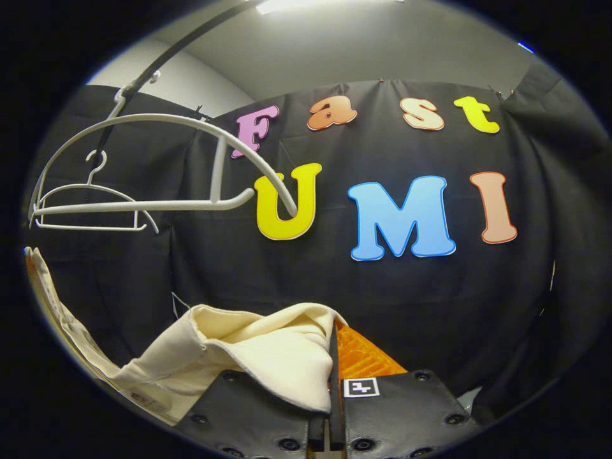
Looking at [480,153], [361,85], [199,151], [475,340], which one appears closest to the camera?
[475,340]

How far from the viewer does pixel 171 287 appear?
0.77 meters

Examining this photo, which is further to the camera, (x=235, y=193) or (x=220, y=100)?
(x=220, y=100)

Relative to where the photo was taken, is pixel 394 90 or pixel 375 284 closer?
pixel 375 284

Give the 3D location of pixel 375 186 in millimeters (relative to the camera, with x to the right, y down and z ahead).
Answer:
(220, -159, 617)

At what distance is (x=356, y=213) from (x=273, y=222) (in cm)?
29.5

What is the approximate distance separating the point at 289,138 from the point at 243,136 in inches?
11.12

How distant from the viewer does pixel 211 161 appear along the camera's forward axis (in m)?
0.91

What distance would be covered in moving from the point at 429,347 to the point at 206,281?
2.769 ft

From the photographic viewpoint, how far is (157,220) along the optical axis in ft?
2.64

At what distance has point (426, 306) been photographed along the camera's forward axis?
47.7 cm

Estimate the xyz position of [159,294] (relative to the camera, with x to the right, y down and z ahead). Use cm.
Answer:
(-67.2, 31.7, 69.7)

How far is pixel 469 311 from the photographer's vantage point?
1.385ft

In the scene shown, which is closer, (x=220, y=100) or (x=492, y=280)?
(x=492, y=280)

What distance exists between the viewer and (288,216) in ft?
2.33

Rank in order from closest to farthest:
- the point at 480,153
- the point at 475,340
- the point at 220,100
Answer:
the point at 475,340 → the point at 480,153 → the point at 220,100

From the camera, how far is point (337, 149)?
706mm

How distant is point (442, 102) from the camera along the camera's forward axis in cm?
58.0

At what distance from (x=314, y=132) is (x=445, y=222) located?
637 millimetres

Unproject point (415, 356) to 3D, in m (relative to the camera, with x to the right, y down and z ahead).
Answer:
(0.328, 0.450, 0.446)

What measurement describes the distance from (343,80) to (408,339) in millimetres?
2725

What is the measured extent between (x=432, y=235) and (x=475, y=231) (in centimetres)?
15.0

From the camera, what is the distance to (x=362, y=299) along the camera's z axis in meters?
0.55
